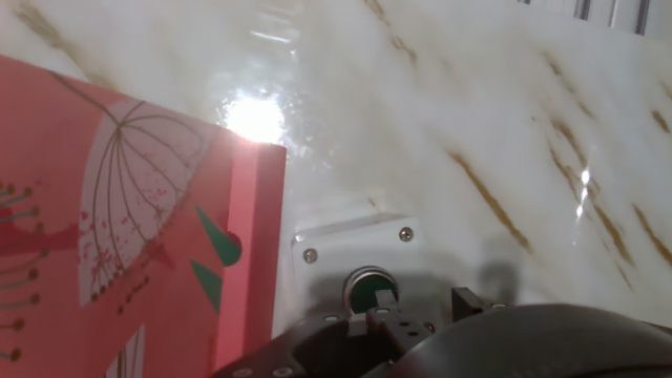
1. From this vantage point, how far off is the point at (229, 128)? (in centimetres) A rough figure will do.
roughly 32 centimetres
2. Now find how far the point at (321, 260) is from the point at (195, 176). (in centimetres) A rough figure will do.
roughly 8 centimetres
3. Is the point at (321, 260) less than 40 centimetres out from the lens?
yes
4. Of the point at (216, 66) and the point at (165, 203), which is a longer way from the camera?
the point at (216, 66)
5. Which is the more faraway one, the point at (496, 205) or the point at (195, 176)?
the point at (496, 205)
